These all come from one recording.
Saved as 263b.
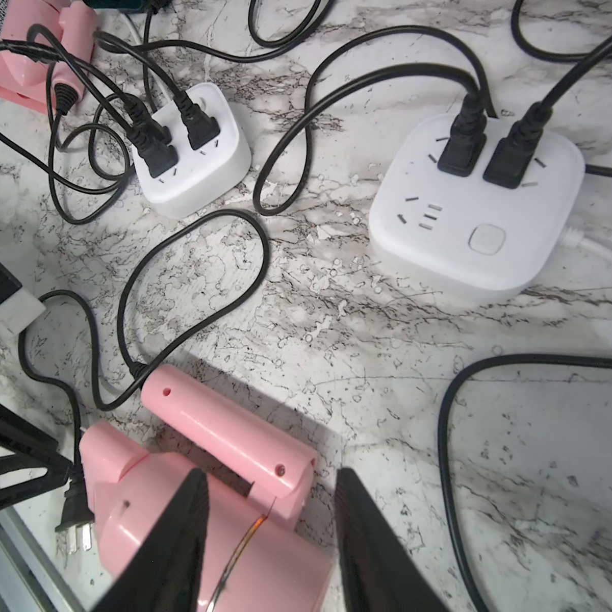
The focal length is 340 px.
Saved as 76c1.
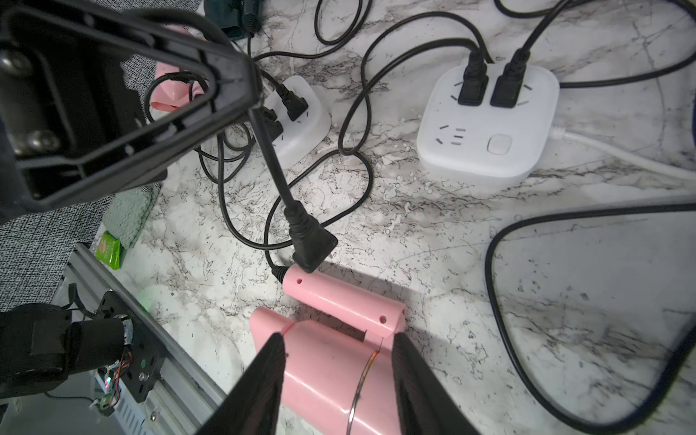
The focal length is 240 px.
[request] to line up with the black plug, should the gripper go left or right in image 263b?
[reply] right
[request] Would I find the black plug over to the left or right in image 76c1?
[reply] right
